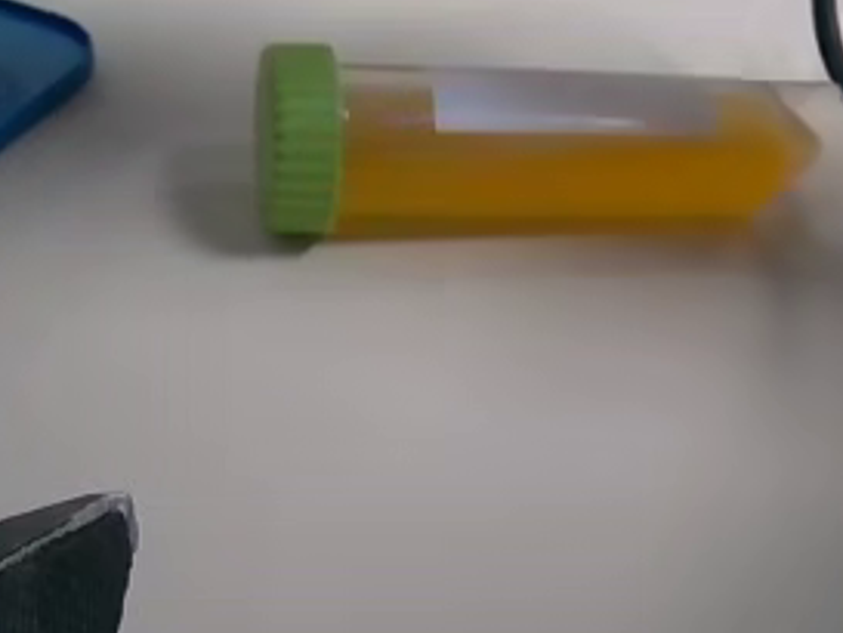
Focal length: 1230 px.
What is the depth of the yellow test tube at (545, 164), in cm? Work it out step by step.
Actual size ≈ 3.2 cm
Edge pixels: (545, 69), (545, 233)
Apparent size = 233 - 69 = 164 px
Depth = focal length * actual size / apparent size = 1230 * 3.2 / 164 = 24.0 cm
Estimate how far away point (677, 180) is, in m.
0.241
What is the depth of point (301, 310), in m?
0.220
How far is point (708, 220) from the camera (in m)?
0.254
